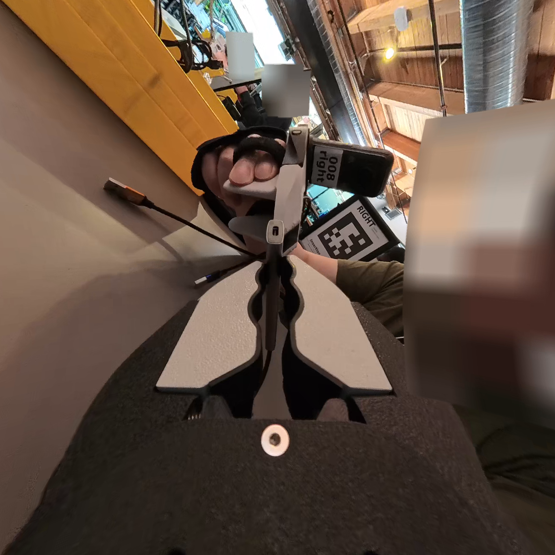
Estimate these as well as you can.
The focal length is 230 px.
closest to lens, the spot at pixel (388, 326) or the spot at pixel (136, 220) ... The spot at pixel (136, 220)
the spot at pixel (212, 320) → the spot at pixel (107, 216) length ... 6.9 in
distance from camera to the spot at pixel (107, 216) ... 7.7 in
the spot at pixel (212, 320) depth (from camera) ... 3.3 in
